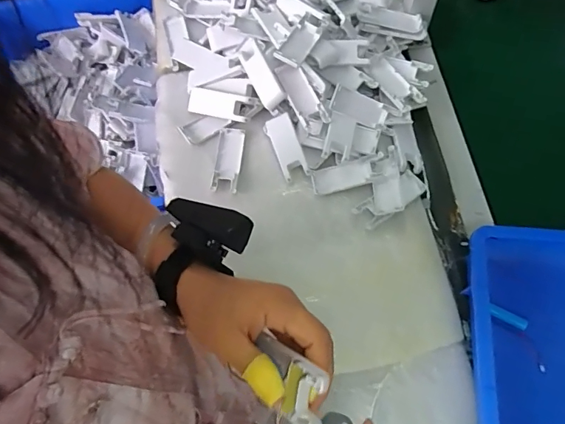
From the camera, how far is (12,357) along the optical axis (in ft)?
0.72

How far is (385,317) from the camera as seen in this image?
552mm

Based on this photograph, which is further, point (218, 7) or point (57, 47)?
point (57, 47)

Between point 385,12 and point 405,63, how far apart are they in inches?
3.54

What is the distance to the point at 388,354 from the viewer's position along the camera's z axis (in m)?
0.54

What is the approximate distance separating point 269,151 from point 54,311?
43.1 cm

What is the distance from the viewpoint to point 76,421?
0.25 m

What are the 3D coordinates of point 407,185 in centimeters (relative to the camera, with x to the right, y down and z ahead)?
(17.6, -3.7, 61.0)

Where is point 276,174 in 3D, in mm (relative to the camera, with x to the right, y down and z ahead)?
(-8, -54, 628)

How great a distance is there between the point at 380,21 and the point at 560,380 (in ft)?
1.79

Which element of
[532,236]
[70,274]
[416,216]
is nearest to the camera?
[70,274]

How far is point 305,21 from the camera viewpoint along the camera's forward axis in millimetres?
625

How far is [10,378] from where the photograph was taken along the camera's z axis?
0.22 meters

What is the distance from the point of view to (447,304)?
1.809 ft

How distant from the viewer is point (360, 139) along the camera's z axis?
2.043 feet

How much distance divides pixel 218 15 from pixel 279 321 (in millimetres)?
580

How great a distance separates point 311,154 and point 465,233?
240 mm

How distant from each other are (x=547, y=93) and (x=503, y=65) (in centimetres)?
9.2

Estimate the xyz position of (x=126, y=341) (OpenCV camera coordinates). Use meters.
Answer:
(-0.102, 0.085, 0.285)

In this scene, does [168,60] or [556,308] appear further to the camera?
[168,60]

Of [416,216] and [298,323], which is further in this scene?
[416,216]

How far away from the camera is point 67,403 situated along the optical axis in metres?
0.25

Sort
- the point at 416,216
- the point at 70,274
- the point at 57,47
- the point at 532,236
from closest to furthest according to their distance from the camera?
the point at 70,274
the point at 532,236
the point at 416,216
the point at 57,47
